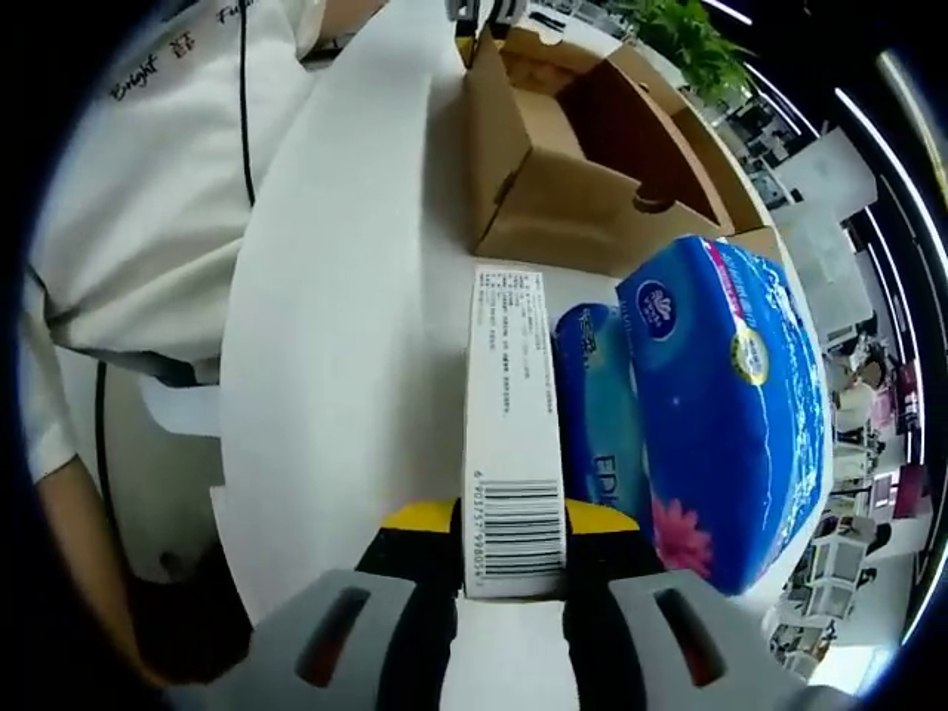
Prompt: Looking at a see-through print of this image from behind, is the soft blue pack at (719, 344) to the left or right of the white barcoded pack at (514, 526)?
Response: Left

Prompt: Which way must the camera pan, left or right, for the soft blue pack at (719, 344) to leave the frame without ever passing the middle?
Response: Left

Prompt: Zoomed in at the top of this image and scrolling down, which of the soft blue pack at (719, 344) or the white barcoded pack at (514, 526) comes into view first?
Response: The soft blue pack

